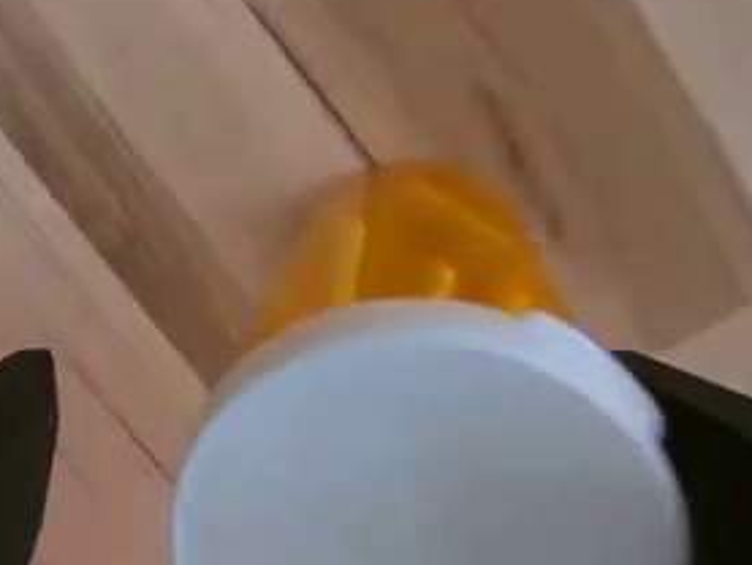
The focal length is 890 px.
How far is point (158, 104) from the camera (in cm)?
13.6
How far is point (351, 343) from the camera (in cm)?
7.3
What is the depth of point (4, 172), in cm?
14.4
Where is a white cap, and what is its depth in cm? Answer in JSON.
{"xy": [433, 533], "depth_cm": 7.7}
